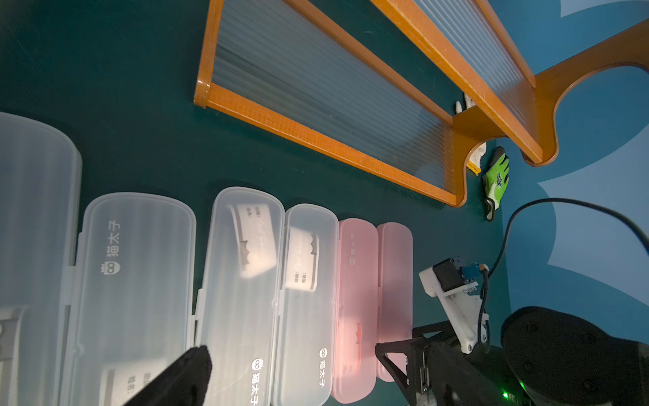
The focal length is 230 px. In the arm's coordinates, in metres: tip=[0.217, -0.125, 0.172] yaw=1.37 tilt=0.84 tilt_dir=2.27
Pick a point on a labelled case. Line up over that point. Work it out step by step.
Labelled case: at (355, 358)
Where the gripper would land: (234, 292)
Offset right in the image ≈ 0.155 m
Offset up in the image ≈ -0.091 m
Image right, in the arm's axes = (cos(yaw), sin(yaw)) = (cos(1.37), sin(1.37)) = (0.199, 0.980)
Image up, in the arm's axes = (-sin(yaw), cos(yaw)) = (-0.980, 0.199)
Move = offset right · image right + offset up · image up = 0.155 · (0.199, 0.980) + (-0.091) · (-0.980, 0.199) = (0.120, 0.134) m
Target = tip + move = (0.217, -0.125) + (0.120, 0.134) = (0.337, 0.009) m
Distance to move = √(0.120² + 0.134²) = 0.180 m
Lined up before the move (within 0.02 m)? 0.180 ≥ 0.02, so no
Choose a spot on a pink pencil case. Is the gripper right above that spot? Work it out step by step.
Pink pencil case: at (395, 235)
Where the gripper would land: (234, 292)
Offset right in the image ≈ 0.239 m
Offset up in the image ≈ 0.058 m
Image right, in the arm's axes = (cos(yaw), sin(yaw)) = (cos(1.37), sin(1.37)) = (0.199, 0.980)
Image up, in the arm's axes = (-sin(yaw), cos(yaw)) = (-0.980, 0.199)
Move = offset right · image right + offset up · image up = 0.239 · (0.199, 0.980) + 0.058 · (-0.980, 0.199) = (-0.009, 0.246) m
Target = tip + move = (0.217, -0.125) + (-0.009, 0.246) = (0.208, 0.121) m
Distance to move = √((-0.009)² + 0.246²) = 0.246 m
Lined up (within 0.02 m)? 0.246 ≥ 0.02, so no
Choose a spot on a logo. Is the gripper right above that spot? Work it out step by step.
Logo: at (109, 267)
Where the gripper would land: (234, 292)
Offset right in the image ≈ -0.091 m
Offset up in the image ≈ 0.025 m
Image right, in the arm's axes = (cos(yaw), sin(yaw)) = (cos(1.37), sin(1.37)) = (0.199, 0.980)
Image up, in the arm's axes = (-sin(yaw), cos(yaw)) = (-0.980, 0.199)
Move = offset right · image right + offset up · image up = -0.091 · (0.199, 0.980) + 0.025 · (-0.980, 0.199) = (-0.043, -0.084) m
Target = tip + move = (0.217, -0.125) + (-0.043, -0.084) = (0.174, -0.209) m
Distance to move = √((-0.043)² + (-0.084)²) = 0.094 m
Lined up (within 0.02 m)? 0.094 ≥ 0.02, so no
